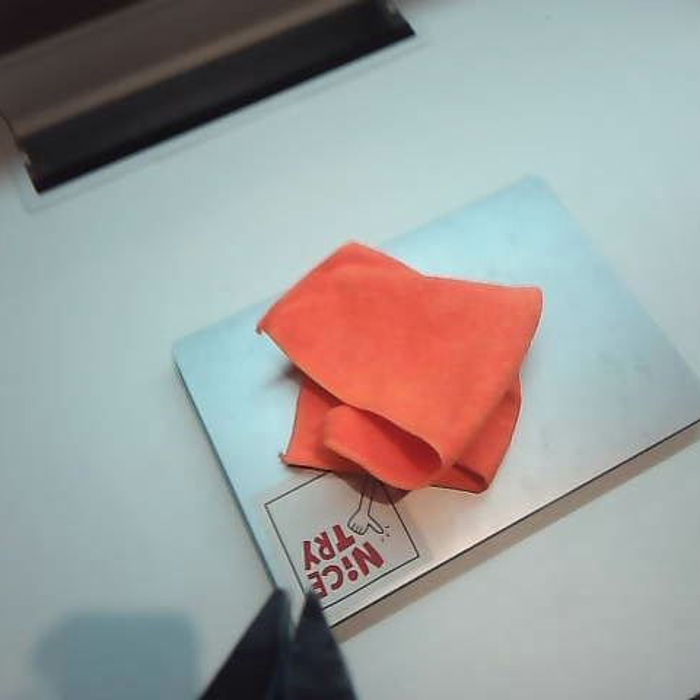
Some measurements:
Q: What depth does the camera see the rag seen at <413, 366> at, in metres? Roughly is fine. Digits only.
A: 0.44
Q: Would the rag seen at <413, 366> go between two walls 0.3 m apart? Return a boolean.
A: True
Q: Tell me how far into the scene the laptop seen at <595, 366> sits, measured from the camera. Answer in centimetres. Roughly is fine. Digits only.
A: 48
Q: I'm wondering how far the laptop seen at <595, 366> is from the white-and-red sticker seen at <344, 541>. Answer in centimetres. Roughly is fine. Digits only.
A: 22
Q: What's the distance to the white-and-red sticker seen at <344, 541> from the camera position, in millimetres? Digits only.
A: 437
